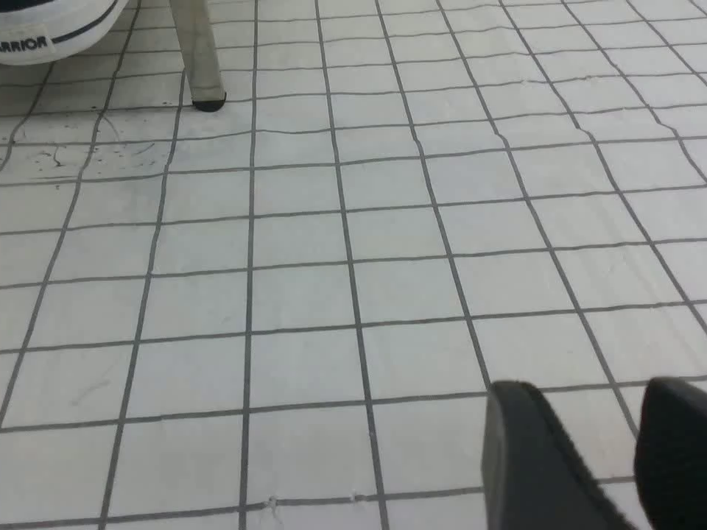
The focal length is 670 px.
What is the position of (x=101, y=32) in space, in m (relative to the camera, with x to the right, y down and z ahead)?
(-0.129, -0.120, 0.342)

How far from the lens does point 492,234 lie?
0.33 m

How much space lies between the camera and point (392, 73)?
44.9 centimetres

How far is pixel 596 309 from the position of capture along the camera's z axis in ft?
0.97

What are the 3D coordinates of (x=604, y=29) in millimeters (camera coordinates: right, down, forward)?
(178, -168, 491)

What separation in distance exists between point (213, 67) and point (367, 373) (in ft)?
0.75

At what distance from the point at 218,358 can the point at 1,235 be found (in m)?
0.14

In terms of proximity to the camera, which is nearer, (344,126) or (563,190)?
(563,190)

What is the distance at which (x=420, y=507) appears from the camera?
0.23 metres

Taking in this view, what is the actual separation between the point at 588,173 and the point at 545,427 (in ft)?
0.97

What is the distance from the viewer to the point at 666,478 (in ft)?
0.30

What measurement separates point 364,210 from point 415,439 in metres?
0.14

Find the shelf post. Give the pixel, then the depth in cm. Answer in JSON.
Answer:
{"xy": [197, 51], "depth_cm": 39.3}

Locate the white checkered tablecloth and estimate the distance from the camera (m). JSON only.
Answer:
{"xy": [308, 280], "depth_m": 0.310}

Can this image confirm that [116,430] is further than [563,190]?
No

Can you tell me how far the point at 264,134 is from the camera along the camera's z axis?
39.8 centimetres

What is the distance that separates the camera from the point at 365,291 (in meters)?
0.30

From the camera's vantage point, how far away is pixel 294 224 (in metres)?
0.34

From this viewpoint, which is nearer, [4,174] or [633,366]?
[633,366]
